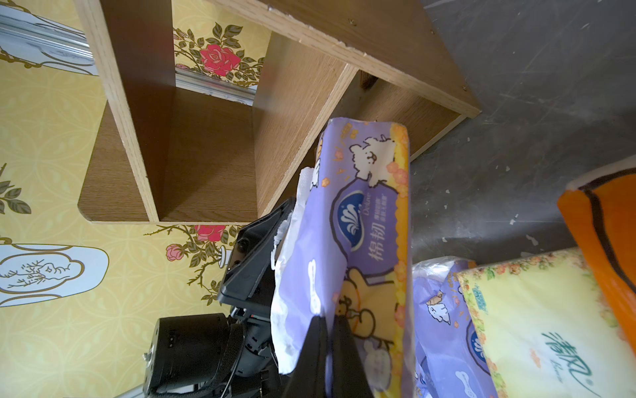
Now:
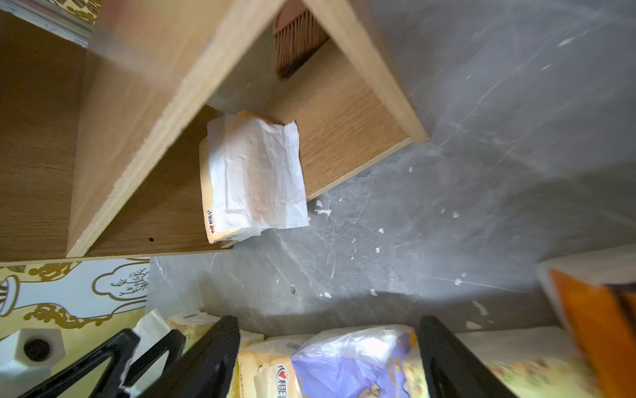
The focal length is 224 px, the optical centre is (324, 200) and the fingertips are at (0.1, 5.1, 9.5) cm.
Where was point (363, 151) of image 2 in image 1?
[427, 132]
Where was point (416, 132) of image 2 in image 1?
[466, 110]
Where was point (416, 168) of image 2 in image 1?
[473, 137]
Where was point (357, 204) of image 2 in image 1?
[427, 174]
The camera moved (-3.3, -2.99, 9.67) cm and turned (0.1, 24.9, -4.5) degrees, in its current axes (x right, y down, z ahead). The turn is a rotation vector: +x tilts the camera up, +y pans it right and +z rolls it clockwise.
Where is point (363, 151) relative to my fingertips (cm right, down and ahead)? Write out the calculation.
Match in image 1: (427, 132)
Lens distortion: small
Corrected for the turn = (427, 132) rotated by (-0.1, -24.9, 4.5) degrees = (328, 143)
Shift in x = 328 − 363 = -35 px
Pixels from centre = 328 − 324 = 4 px
Depth = (focal length × move right − pixels from centre × move ahead) / shift = (224 × (-3.3) − 4 × 9.67) / (-35) = (-739.2 − 38.68) / (-35) = -777.88 / (-35) = 22.2 cm
Right of the camera ≈ 3.8 cm
Down from the camera ≈ -4.5 cm
From the fingertips = (right, down, depth) − fingertips = (3.8, -4.5, 22.2) − (0.1, 5.1, 9.5) = (3.7, -9.6, 12.7) cm
Between the fingers? no
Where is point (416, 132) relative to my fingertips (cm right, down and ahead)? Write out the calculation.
Match in image 1: (466, 110)
Lens distortion: small
Corrected for the turn = (466, 110) rotated by (-0.1, -24.9, 4.5) degrees = (359, 130)
Shift in x = 359 − 416 = -57 px
Pixels from centre = 359 − 324 = 35 px
Depth = (focal length × move right − pixels from centre × move ahead) / shift = (224 × (-3.3) − 35 × 9.67) / (-57) = (-739.2 − 338.45) / (-57) = -1077.65 / (-57) = 18.9 cm
Right of the camera ≈ 7.8 cm
Down from the camera ≈ -5.3 cm
From the fingertips = (right, down, depth) − fingertips = (7.8, -5.3, 18.9) − (0.1, 5.1, 9.5) = (7.7, -10.4, 9.4) cm
Between the fingers? no
